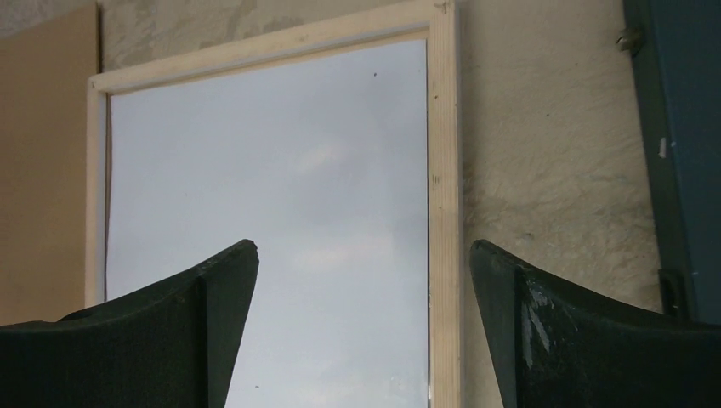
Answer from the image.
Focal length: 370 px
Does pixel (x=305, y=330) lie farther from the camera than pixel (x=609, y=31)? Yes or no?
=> yes
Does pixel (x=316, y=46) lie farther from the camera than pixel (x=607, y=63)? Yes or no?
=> yes
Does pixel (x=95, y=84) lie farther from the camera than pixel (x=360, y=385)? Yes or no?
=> yes
